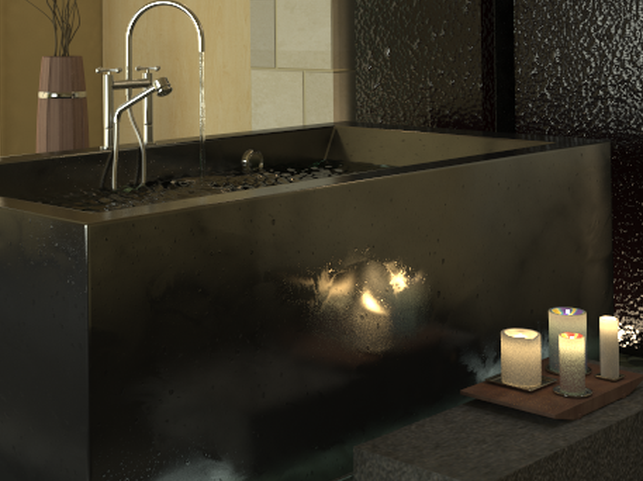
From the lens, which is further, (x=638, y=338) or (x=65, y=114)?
(x=65, y=114)

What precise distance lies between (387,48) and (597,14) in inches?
34.6

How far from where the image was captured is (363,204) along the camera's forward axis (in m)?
3.10

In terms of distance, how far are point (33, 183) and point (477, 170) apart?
1.25 meters

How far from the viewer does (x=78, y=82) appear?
5.37m

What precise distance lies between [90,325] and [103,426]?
0.22 meters

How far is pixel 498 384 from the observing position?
128 inches

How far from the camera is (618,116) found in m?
4.31

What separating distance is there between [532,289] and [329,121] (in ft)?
5.22

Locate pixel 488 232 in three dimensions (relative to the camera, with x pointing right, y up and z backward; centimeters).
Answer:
(46, 2, -354)

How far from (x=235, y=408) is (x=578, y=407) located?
86cm

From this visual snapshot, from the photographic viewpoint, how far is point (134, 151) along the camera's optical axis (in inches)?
149

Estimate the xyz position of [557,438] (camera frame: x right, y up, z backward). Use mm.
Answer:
(538, -453, -2993)

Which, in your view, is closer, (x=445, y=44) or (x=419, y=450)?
(x=419, y=450)

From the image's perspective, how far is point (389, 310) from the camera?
3223 millimetres

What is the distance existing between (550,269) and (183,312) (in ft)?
4.93

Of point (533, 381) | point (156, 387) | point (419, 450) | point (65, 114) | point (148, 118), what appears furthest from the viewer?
point (65, 114)

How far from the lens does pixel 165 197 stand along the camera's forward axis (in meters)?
3.56

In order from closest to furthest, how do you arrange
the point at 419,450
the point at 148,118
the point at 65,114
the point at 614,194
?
1. the point at 419,450
2. the point at 148,118
3. the point at 614,194
4. the point at 65,114

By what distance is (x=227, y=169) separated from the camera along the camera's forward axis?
4.11 m

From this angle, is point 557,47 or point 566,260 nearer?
point 566,260

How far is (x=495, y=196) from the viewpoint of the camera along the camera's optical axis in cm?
356

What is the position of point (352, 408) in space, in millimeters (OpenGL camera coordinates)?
(73, -415, -3146)
